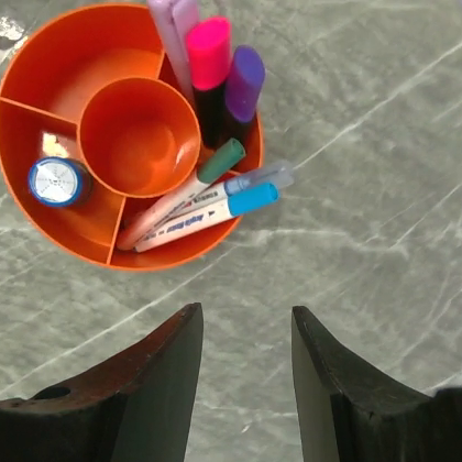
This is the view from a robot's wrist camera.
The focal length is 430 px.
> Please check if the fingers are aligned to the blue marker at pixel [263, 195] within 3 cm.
No.
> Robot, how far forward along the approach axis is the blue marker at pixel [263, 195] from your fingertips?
Roughly 108 mm.
